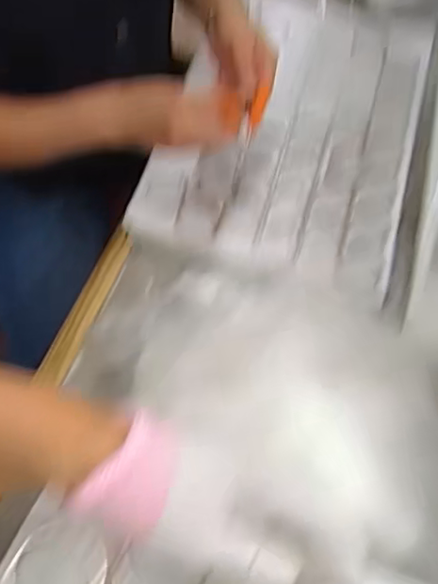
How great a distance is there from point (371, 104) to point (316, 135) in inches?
3.76

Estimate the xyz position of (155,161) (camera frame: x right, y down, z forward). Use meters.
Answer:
(-0.072, -0.149, 0.683)

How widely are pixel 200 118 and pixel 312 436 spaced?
322mm

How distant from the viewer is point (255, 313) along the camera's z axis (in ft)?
1.893

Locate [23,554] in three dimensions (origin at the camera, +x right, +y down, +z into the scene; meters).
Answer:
(-0.106, 0.142, 0.333)

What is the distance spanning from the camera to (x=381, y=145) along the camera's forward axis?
2.569ft

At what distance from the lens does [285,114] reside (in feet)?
2.610

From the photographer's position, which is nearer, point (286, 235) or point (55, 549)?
point (55, 549)

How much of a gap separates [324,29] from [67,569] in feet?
2.595

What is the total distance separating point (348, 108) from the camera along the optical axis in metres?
0.800

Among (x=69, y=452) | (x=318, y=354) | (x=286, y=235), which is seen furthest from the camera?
(x=286, y=235)

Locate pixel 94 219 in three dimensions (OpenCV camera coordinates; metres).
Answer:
(-0.175, -0.102, 0.846)

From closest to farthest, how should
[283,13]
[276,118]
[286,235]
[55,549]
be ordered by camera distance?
[55,549]
[286,235]
[276,118]
[283,13]

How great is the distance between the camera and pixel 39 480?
11.09 inches

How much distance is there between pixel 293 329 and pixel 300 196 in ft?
0.724

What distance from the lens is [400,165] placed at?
0.762 metres

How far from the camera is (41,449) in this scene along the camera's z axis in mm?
278

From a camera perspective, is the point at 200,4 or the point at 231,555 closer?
the point at 231,555

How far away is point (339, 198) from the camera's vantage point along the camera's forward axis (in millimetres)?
751

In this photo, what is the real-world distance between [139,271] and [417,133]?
1.294 ft

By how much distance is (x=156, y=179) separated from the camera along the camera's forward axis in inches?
27.35

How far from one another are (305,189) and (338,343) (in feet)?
0.704

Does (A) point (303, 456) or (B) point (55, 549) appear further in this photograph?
(A) point (303, 456)
